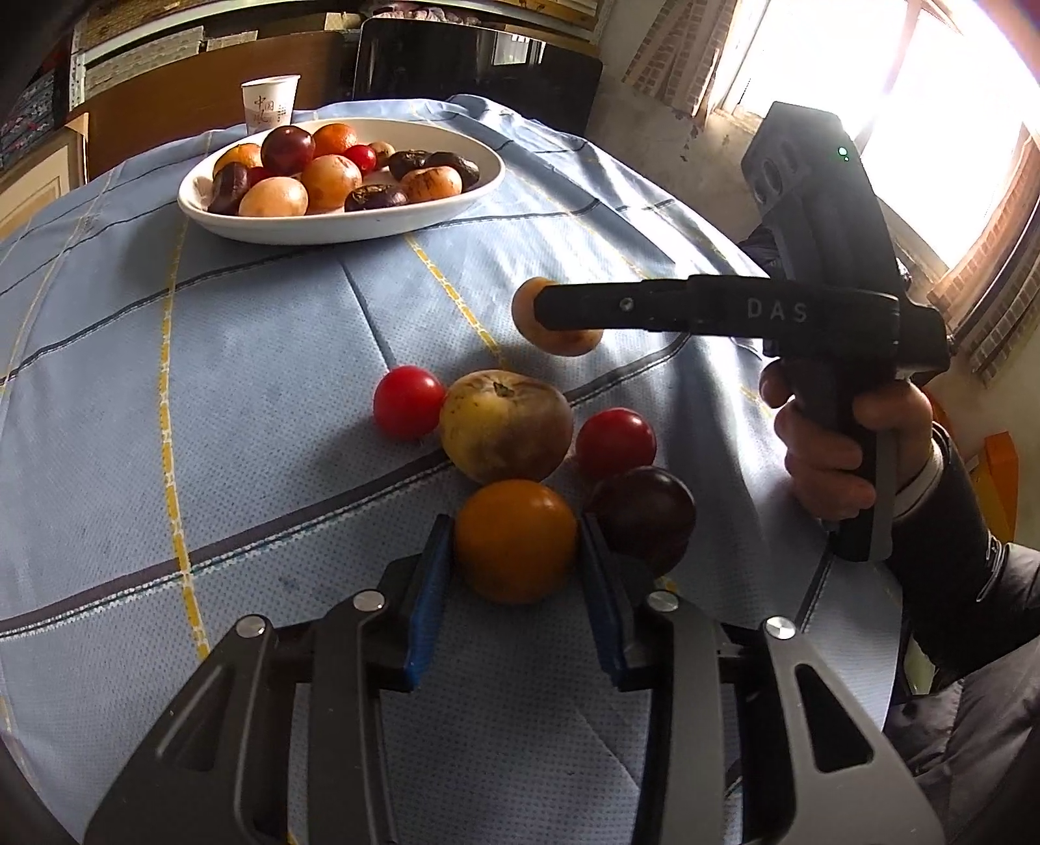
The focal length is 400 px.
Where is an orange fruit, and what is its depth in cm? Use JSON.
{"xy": [514, 529], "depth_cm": 10.5}
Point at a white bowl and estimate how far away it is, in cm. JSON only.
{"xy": [333, 227], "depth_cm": 17.7}
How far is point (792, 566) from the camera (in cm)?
15.6
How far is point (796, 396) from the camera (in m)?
0.145
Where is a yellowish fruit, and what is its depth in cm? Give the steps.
Location: (507, 424)
Edges: (440, 429), (572, 422)
Span in the image = sqrt((572 - 440)^2 + (429 - 422)^2) = 132 px
Actual span: about 4.6 cm
Depth = focal length * actual span / span in the image = 400 * 4.6 / 132 = 13.9 cm
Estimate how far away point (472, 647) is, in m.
0.113
